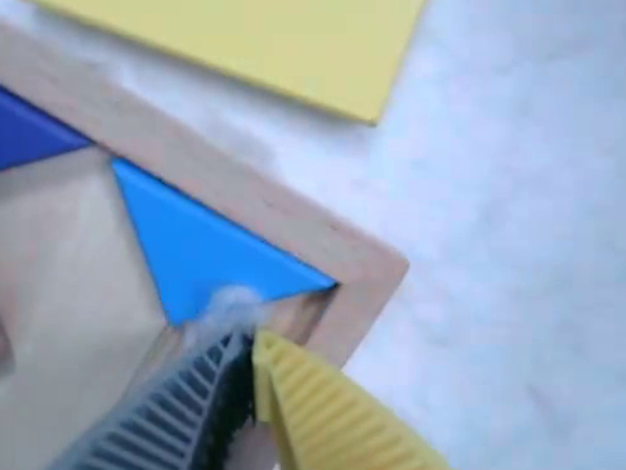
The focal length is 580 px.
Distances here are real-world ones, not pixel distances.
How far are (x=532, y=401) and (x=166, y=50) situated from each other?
107 millimetres

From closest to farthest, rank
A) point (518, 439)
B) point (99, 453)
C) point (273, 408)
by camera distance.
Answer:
1. point (99, 453)
2. point (273, 408)
3. point (518, 439)

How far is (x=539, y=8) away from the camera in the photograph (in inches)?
4.38

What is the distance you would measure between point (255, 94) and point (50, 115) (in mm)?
39

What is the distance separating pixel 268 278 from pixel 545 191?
0.059m

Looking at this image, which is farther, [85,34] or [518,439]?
[518,439]

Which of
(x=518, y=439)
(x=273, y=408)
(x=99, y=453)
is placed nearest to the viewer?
(x=99, y=453)

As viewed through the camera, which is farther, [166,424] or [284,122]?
[284,122]

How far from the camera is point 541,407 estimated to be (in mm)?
133

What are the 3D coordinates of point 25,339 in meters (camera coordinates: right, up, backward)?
(-0.064, -0.023, -0.127)

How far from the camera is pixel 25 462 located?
13.4 cm

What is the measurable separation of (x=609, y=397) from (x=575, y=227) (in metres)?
0.041

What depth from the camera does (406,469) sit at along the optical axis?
0.294ft

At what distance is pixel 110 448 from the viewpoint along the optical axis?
87 millimetres

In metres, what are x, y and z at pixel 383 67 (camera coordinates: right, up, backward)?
(0.012, 0.030, -0.105)

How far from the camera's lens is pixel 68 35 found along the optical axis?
0.363ft

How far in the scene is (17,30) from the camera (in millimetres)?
101

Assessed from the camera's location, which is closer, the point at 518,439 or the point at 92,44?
the point at 92,44

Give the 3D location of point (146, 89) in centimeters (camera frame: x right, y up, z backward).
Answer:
(-3.3, 2.9, -11.4)

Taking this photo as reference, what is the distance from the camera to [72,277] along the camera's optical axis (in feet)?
0.407

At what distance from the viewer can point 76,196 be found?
119 mm

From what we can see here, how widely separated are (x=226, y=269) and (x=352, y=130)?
1.47 inches
